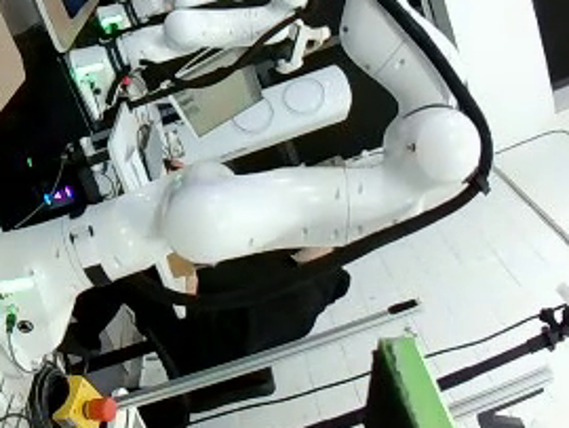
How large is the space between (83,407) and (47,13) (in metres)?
1.208

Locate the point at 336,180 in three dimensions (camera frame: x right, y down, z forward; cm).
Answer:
(6.7, -4.3, 98.4)

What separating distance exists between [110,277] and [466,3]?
4.204m

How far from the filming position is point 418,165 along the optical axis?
96.1 cm

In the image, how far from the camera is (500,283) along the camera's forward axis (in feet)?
12.989

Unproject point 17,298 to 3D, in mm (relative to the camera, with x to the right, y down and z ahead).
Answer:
(-360, 120, 995)

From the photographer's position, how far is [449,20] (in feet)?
15.661

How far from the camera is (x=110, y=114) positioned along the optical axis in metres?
2.294

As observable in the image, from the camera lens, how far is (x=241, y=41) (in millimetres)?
2125

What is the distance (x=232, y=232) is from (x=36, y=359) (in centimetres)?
35.9

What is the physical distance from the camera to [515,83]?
5011 millimetres

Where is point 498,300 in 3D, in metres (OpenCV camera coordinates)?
(1.112, 0.453, 3.851)

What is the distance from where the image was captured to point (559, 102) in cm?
521.9

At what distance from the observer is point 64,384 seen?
1.129 metres

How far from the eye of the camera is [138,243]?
1.019m

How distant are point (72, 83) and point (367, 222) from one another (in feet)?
4.042
